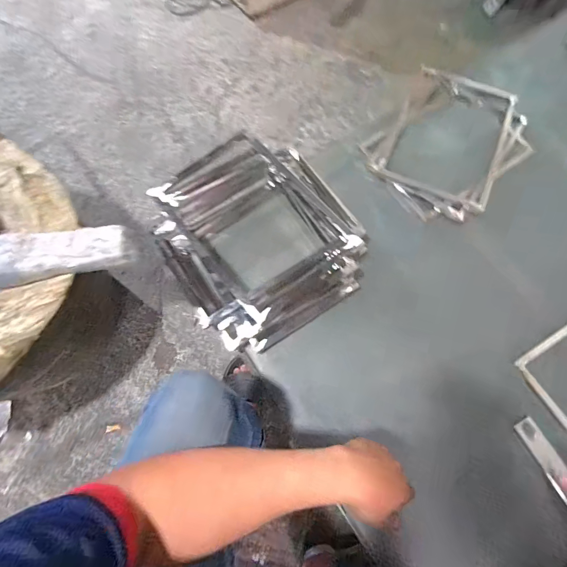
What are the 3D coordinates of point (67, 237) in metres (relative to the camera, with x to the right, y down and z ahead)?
(-0.356, -0.076, 0.562)

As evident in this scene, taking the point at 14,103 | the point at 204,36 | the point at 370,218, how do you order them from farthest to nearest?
the point at 204,36
the point at 14,103
the point at 370,218

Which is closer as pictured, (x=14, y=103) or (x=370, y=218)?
(x=370, y=218)

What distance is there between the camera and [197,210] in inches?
29.31

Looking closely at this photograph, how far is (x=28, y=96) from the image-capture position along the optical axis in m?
1.152

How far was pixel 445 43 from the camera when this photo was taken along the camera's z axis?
1.275 meters

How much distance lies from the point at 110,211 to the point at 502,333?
1.108 m

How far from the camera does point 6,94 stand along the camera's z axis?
112.8 cm

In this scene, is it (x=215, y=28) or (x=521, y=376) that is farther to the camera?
(x=215, y=28)

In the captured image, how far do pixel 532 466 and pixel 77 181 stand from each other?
1379mm

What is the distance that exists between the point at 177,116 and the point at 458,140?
87.1cm

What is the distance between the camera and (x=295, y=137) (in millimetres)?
1138

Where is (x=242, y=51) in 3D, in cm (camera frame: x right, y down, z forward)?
(-15.2, -85.0, 124.9)

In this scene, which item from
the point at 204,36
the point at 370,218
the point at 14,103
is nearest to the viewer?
the point at 370,218

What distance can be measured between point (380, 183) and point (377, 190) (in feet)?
0.059

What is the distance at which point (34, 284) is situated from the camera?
57.3 cm

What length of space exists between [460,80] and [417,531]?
1.090m

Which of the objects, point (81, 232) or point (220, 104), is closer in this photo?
point (81, 232)

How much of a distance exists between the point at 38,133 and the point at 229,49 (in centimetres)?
72.0

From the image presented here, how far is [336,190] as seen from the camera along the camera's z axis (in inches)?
33.33

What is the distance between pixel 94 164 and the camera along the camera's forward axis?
3.674 ft

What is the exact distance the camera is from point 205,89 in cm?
118.7

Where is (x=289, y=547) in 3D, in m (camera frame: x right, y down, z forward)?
(0.015, 0.606, 0.784)
